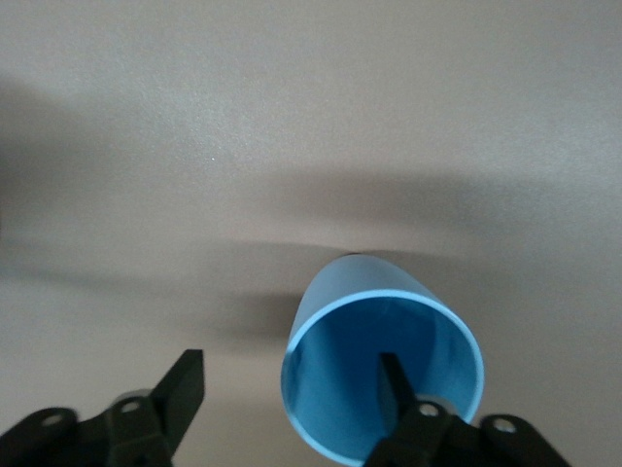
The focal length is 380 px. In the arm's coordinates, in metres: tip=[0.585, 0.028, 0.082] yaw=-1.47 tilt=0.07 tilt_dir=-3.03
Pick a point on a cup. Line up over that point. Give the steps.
Cup: at (335, 321)
Where the gripper would land: (290, 380)
Offset right in the image: about 0.025 m
Offset up in the image: about -0.009 m (measured parallel to the ground, though from here the point appears above the landing spot)
Image right, in the arm's axes = (cos(yaw), sin(yaw)) = (cos(-1.47), sin(-1.47)) = (0.101, -0.995)
Image up, in the arm's axes = (-sin(yaw), cos(yaw)) = (0.995, 0.101)
Move = offset right * image right + offset up * image up = 0.025 * (0.101, -0.995) + (-0.009) * (0.995, 0.101) = (-0.006, -0.026) m
Target = tip + move = (0.585, 0.028) + (-0.006, -0.026) = (0.579, 0.002) m
Distance to move = sqrt((-0.006)^2 + (-0.026)^2) = 0.027 m
Already lined up (within 0.02 m)? 0.027 >= 0.02, so no
